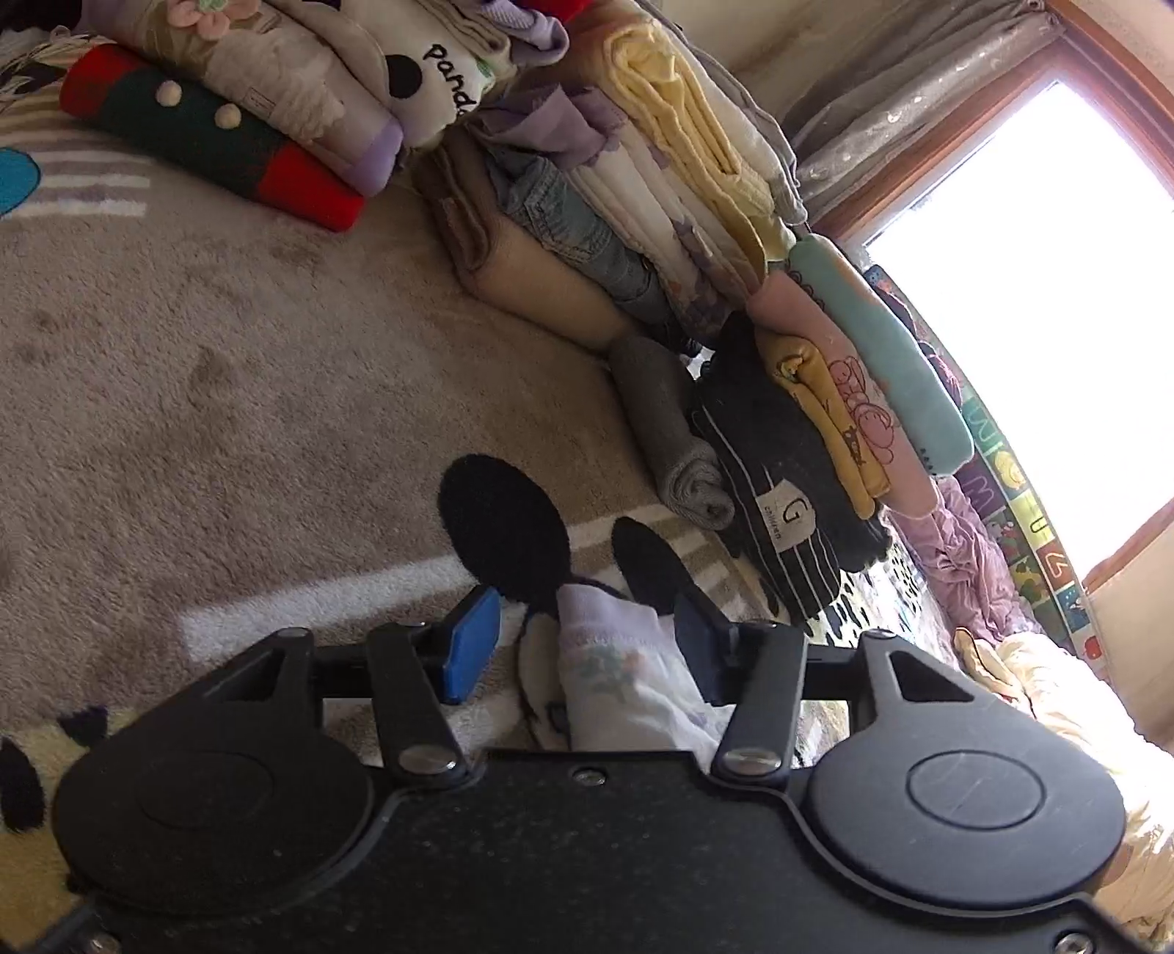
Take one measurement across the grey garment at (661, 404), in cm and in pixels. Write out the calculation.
True size ~ 13.8 cm
Opposite edges: (639, 337), (703, 528)
Size in the image = sqrt((703 - 639)**2 + (528 - 337)**2) = 201 px
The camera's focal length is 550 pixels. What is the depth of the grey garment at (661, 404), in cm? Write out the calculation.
Depth = focal length * true size / size in the image = 550 * 13.8 / 201 = 37.8 cm
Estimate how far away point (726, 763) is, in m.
0.062
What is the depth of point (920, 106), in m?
1.266
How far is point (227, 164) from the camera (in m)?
0.178
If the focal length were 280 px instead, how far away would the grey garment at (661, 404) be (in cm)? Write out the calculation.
Depth = focal length * true size / size in the image = 280 * 13.8 / 201 = 19.2 cm
